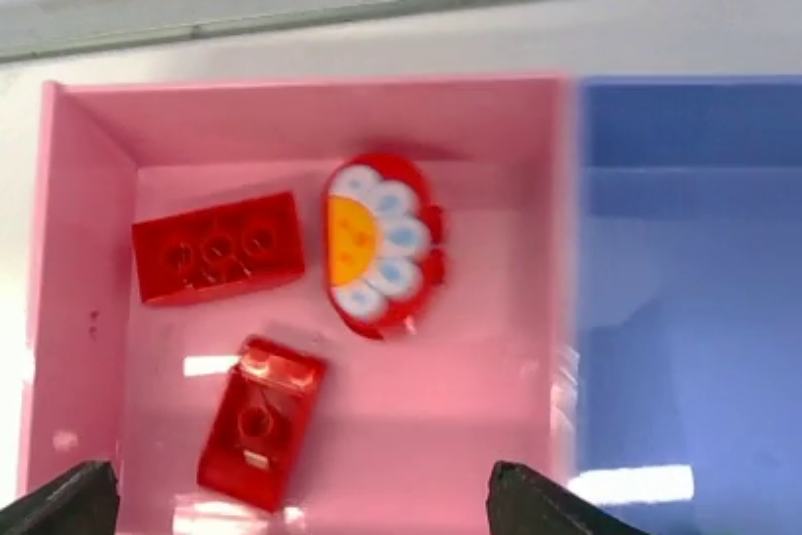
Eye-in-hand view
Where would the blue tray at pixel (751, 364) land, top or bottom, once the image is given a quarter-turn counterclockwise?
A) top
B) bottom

A)

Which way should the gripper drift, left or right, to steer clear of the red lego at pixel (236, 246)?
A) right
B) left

A)

